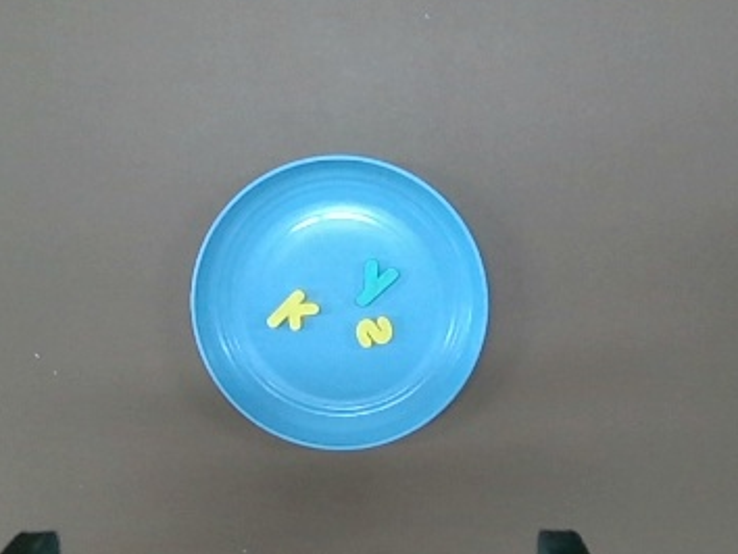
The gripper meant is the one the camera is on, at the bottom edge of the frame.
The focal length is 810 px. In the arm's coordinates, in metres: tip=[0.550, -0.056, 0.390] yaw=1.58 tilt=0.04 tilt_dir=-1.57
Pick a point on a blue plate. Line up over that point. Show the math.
Blue plate: at (338, 275)
Going straight down, the gripper lands at: (360, 285)
Gap right in the picture ≈ -0.015 m
Gap up in the picture ≈ 0.007 m
Picture right, in the arm's axes = (cos(yaw), sin(yaw)) = (cos(1.58), sin(1.58)) = (-0.009, 1.000)
Picture up, in the arm's axes = (-sin(yaw), cos(yaw)) = (-1.000, -0.009)
Move = gap right × picture right + gap up × picture up = -0.015 × (-0.009, 1.000) + 0.007 × (-1.000, -0.009) = (-0.007, -0.015) m
New position = tip + move = (0.550, -0.056) + (-0.007, -0.015) = (0.543, -0.071) m
Distance to move = √((-0.007)² + (-0.015)²) = 0.017 m
Already lined up (within 0.02 m)? 0.017 < 0.02, so yes
